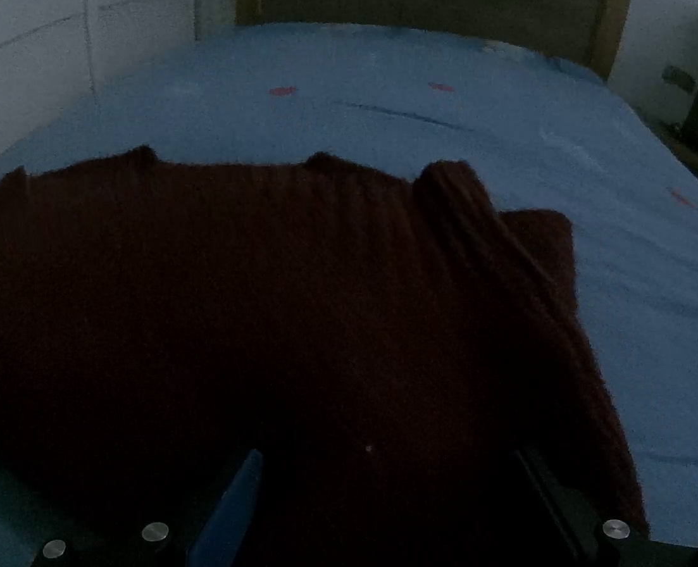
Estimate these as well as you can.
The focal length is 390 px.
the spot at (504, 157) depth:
354 millimetres
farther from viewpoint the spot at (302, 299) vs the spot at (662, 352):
the spot at (662, 352)
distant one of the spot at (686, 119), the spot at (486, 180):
the spot at (686, 119)
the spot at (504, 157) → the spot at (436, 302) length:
274 millimetres
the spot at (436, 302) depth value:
146 millimetres
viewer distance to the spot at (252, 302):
141 millimetres
